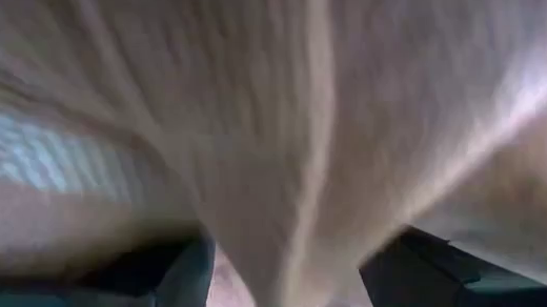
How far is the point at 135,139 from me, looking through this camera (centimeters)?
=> 6.2
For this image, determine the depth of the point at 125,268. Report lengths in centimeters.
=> 6.2
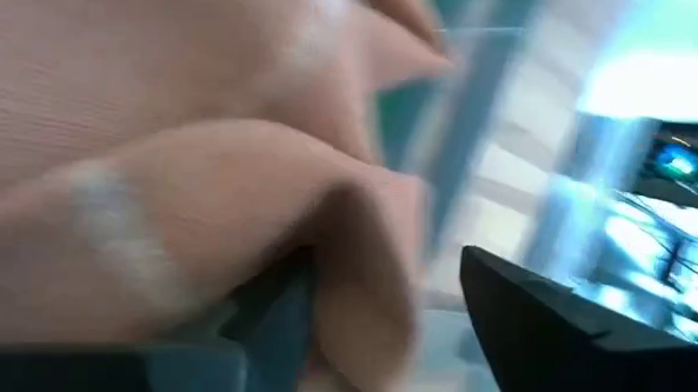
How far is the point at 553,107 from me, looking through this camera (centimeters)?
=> 31.2
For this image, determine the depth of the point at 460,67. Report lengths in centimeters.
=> 25.5
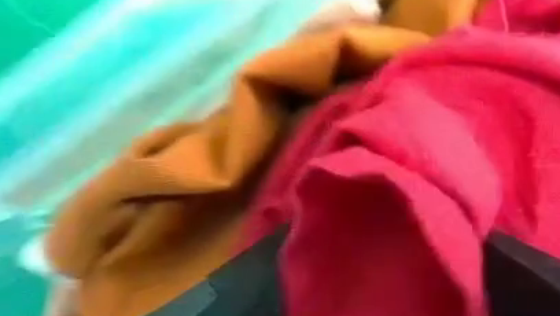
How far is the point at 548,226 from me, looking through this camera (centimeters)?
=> 9.5
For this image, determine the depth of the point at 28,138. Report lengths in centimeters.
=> 18.9
